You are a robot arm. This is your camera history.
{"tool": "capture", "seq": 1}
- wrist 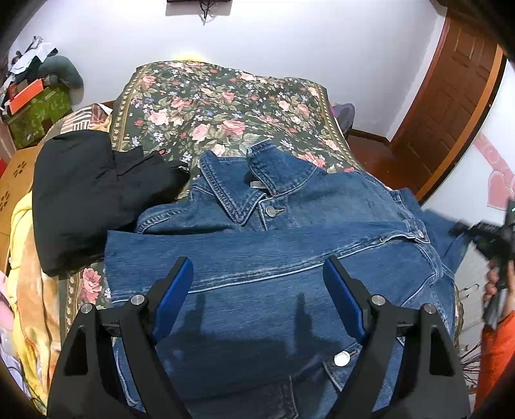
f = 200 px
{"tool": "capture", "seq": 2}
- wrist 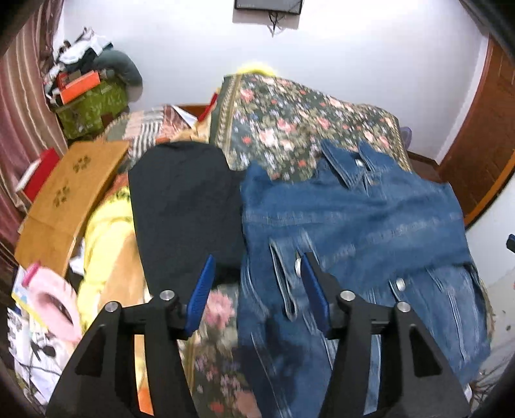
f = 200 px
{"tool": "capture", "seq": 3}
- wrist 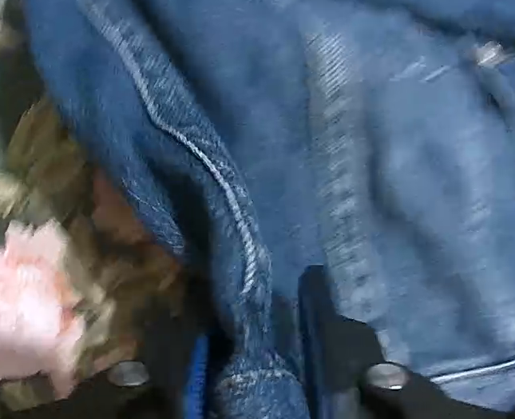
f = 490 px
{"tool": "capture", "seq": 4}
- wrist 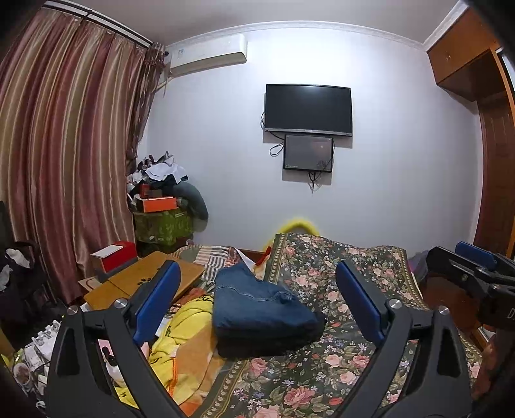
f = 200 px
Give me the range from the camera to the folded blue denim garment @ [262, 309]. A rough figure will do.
43 centimetres
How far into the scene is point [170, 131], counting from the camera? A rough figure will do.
178 centimetres
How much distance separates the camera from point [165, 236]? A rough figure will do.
143 centimetres
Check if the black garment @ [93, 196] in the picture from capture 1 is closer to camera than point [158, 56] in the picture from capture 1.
Yes
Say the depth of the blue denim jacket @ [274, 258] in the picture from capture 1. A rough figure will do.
20 centimetres
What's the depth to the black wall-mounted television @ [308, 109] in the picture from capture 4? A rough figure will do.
143 centimetres
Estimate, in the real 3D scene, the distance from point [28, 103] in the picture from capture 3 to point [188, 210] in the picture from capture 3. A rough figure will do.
10 centimetres
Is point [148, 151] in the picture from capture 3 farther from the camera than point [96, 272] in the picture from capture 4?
No
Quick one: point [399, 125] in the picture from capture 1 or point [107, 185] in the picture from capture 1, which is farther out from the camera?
Point [399, 125] in the picture from capture 1
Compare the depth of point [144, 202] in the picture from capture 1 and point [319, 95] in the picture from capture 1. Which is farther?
Point [319, 95] in the picture from capture 1
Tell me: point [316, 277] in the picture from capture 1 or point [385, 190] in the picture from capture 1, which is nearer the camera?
Point [316, 277] in the picture from capture 1
